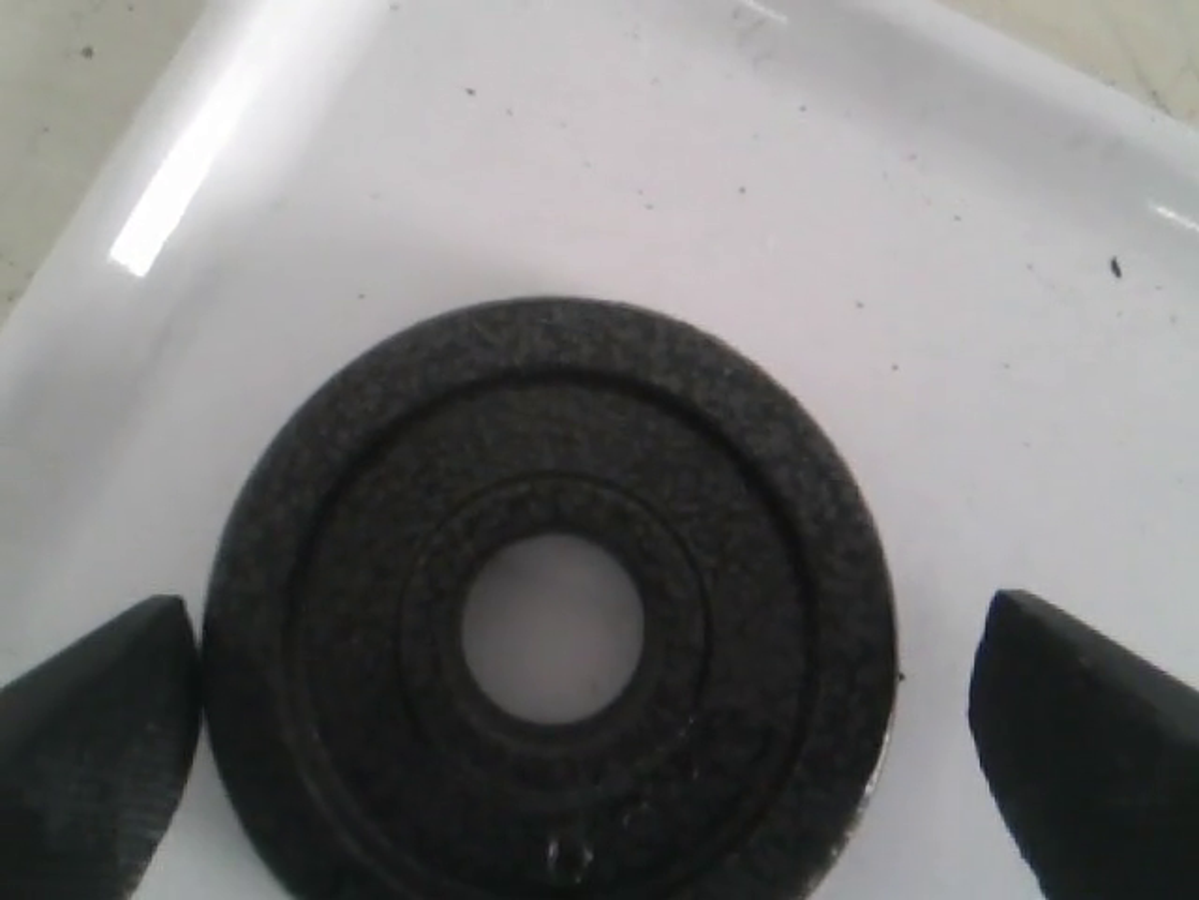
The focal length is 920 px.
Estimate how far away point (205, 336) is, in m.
0.142
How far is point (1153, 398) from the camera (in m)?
0.145
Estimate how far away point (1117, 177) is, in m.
0.150
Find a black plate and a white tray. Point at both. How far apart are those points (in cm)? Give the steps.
Black plate: pixel (564, 752), depth ≈ 11.4 cm
White tray: pixel (564, 169), depth ≈ 14.9 cm
Gap in the image plane ≈ 8.1 cm
Depth gap = 14.9 - 11.4 = 3.5 cm
Total distance = √(gap in the image plane² + depth gap²) = √(8.1² + 3.5²) = 8.8 cm
